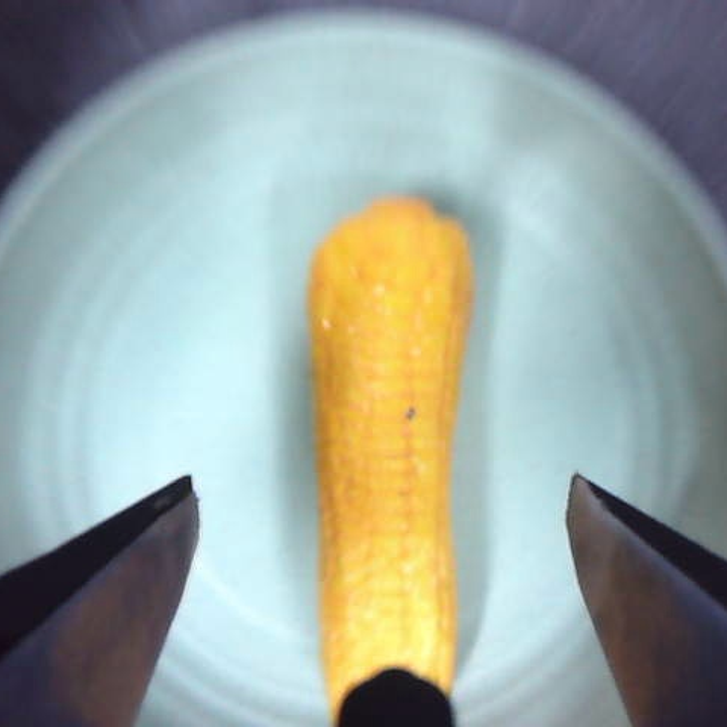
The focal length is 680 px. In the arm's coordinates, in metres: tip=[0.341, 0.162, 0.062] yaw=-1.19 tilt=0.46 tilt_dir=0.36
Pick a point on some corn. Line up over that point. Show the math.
Corn: pixel (382, 509)
Where the gripper would land: (382, 483)
Gap right in the picture ≈ 0.000 m
Gap up in the picture ≈ -0.006 m
Picture right, in the arm's axes = (cos(yaw), sin(yaw)) = (cos(-1.19), sin(-1.19)) = (0.372, -0.928)
Picture up, in the arm's axes = (-sin(yaw), cos(yaw)) = (0.928, 0.372)
Move = gap right × picture right + gap up × picture up = 0.000 × (0.372, -0.928) + (-0.006) × (0.928, 0.372) = (-0.006, -0.002) m
Target = tip + move = (0.341, 0.162) + (-0.006, -0.002) = (0.335, 0.160) m
Distance to move = √((-0.006)² + (-0.002)²) = 0.006 m
Lined up before the move (within 0.02 m)? 0.006 < 0.02, so yes
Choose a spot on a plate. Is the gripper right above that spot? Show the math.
Plate: pixel (87, 347)
Where the gripper would land: (382, 483)
Gap right in the picture ≈ -0.082 m
Gap up in the picture ≈ 0.033 m
Picture right, in the arm's axes = (cos(yaw), sin(yaw)) = (cos(-1.19), sin(-1.19)) = (0.372, -0.928)
Picture up, in the arm's axes = (-sin(yaw), cos(yaw)) = (0.928, 0.372)
Move = gap right × picture right + gap up × picture up = -0.082 × (0.372, -0.928) + 0.033 × (0.928, 0.372) = (0.000, 0.088) m
Target = tip + move = (0.341, 0.162) + (0.000, 0.088) = (0.341, 0.250) m
Distance to move = √(0.000² + 0.088²) = 0.088 m
Lined up (within 0.02 m)? 0.088 ≥ 0.02, so no
